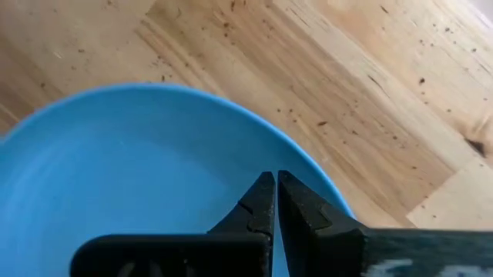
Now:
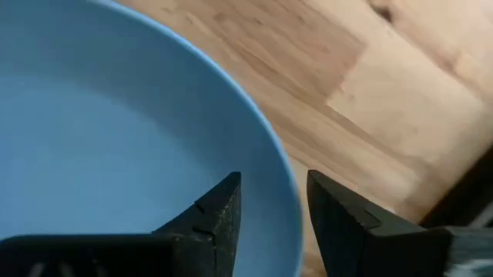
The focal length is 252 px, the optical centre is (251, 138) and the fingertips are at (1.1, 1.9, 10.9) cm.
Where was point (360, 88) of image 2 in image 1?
[442, 209]
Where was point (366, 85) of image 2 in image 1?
[449, 207]
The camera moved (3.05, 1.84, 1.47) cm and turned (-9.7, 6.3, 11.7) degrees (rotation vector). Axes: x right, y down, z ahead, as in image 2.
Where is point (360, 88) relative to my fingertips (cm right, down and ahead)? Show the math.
Match in image 1: (442, 209)
Lens distortion: small
Without the rotation = (442, 209) rotated by (9.7, -6.3, -11.7) degrees = (404, 128)
Parallax in x = 404 - 360 = 44 px
Pixels from centre = 404 - 251 = 153 px
Depth = (focal length * move right - pixels from centre * move ahead) / parallax = (252 * 3.05 - 153 * 1.47) / 44 = (768.6 - 224.91) / 44 = 543.69 / 44 = 12.4 cm
Right of the camera = (x - centre x) * depth / focal length = (360 - 251) * 12.4 / 252 = 5.4 cm
Down from the camera = (y - centre y) * depth / focal length = (88 - 138) * 12.4 / 252 = -2.5 cm
Offset = (right, down, depth) - fingertips = (5.4, -2.5, 12.4) - (1.1, 1.9, 10.9) = (4.3, -4.4, 1.5) cm
Between the fingers? no
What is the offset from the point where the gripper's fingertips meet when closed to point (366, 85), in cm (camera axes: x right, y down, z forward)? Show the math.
Match in image 1: (449, 207)
Lens distortion: small
Without the rotation = (449, 207) rotated by (9.7, -6.3, -11.7) degrees = (409, 125)
Parallax in x = 409 - 366 = 43 px
Pixels from centre = 409 - 251 = 158 px
Depth = (focal length * move right - pixels from centre * move ahead) / parallax = (252 * 3.05 - 158 * 1.47) / 43 = (768.6 - 232.26) / 43 = 536.34 / 43 = 12.5 cm
Right of the camera = (x - centre x) * depth / focal length = (366 - 251) * 12.5 / 252 = 5.7 cm
Down from the camera = (y - centre y) * depth / focal length = (85 - 138) * 12.5 / 252 = -2.6 cm
Offset = (right, down, depth) - fingertips = (5.7, -2.6, 12.5) - (1.1, 1.9, 10.9) = (4.6, -4.5, 1.6) cm
Between the fingers? no
